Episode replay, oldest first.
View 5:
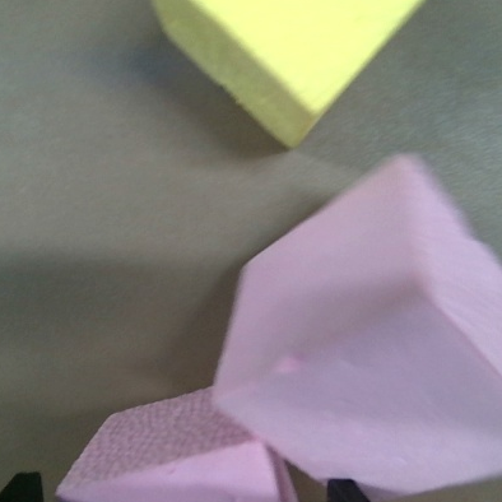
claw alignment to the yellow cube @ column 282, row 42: 2 centimetres to the right / 12 centimetres up.
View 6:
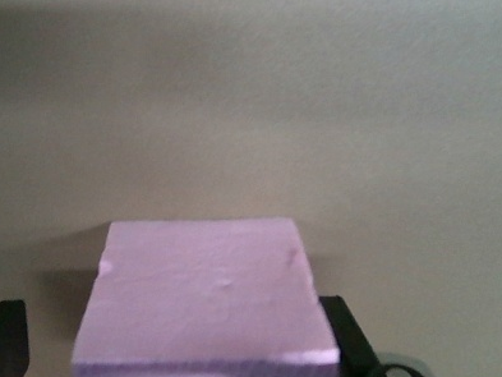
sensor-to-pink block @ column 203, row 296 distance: 13 centimetres.
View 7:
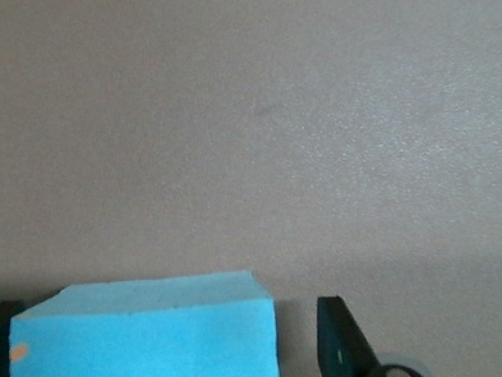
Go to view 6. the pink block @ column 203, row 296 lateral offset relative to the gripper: 1 centimetre to the right.
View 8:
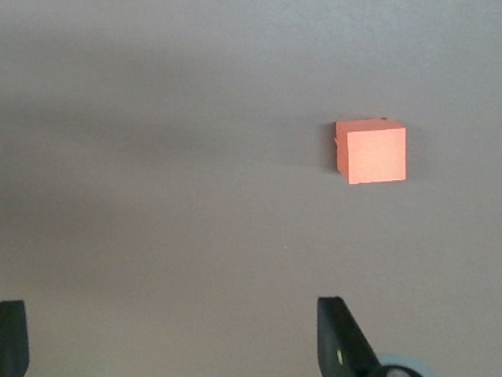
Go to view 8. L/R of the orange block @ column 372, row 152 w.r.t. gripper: Right.
